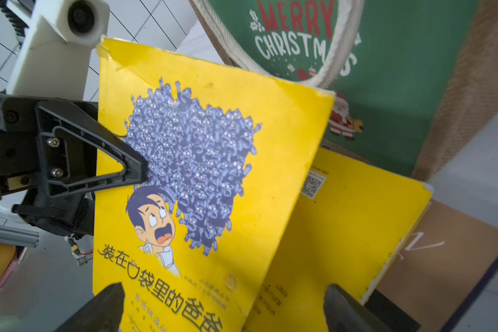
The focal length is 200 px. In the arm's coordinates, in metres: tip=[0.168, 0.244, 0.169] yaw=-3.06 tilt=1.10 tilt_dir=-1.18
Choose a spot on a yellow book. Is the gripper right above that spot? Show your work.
Yellow book: pixel (224, 127)
Spot straight below the gripper: (248, 298)
Offset right in the image: about 0.014 m, ignoring height (the point only appears left of the landing spot because of the viewpoint)
Offset up in the image: about 0.070 m
Image right, in the arm's axes = (cos(yaw), sin(yaw)) = (cos(-3.06), sin(-3.06)) = (-0.997, -0.082)
Image up, in the arm's axes = (-sin(yaw), cos(yaw)) = (0.082, -0.997)
Move = offset right * image right + offset up * image up = 0.014 * (-0.997, -0.082) + 0.070 * (0.082, -0.997) = (-0.008, -0.071) m
Target = tip + move = (0.168, 0.244) + (-0.008, -0.071) = (0.160, 0.173) m
Length of the move = sqrt((-0.008)^2 + (-0.071)^2) = 0.071 m
Lined up (within 0.02 m)? 0.071 >= 0.02, so no
